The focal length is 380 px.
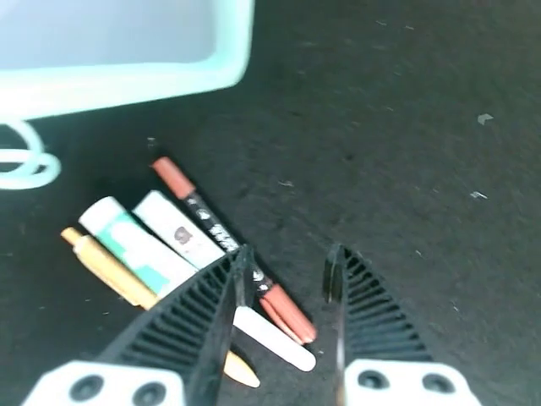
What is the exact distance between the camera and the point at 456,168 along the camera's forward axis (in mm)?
261

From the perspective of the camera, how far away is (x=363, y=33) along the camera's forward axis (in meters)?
0.26

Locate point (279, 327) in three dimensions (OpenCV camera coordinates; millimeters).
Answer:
(8, 82, 243)

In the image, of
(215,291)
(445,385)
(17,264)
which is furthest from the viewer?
(17,264)

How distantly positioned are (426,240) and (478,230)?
3.8 centimetres

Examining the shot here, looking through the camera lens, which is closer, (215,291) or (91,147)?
(215,291)

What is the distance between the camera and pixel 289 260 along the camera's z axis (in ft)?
0.81

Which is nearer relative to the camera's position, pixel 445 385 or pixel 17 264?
pixel 445 385

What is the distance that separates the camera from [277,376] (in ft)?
0.81

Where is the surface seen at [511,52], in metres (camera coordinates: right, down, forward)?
(0.171, -0.100, 0.267)

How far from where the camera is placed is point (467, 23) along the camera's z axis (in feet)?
0.87

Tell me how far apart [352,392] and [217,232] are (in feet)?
0.57

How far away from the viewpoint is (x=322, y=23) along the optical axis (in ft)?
0.84

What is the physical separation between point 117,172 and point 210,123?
0.07 meters

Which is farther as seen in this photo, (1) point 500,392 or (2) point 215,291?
(1) point 500,392

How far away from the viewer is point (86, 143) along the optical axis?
0.24 m

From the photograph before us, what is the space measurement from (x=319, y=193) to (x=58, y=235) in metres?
0.17

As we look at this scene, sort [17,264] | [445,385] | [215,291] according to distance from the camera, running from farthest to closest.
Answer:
1. [17,264]
2. [215,291]
3. [445,385]

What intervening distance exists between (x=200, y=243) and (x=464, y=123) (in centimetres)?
19.4

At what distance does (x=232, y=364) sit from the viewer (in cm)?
24.1

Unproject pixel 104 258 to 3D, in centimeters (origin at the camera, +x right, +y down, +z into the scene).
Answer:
(-9.7, 3.6, 23.0)

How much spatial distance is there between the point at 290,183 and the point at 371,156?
5.8cm

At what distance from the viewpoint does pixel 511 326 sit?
26.3 centimetres
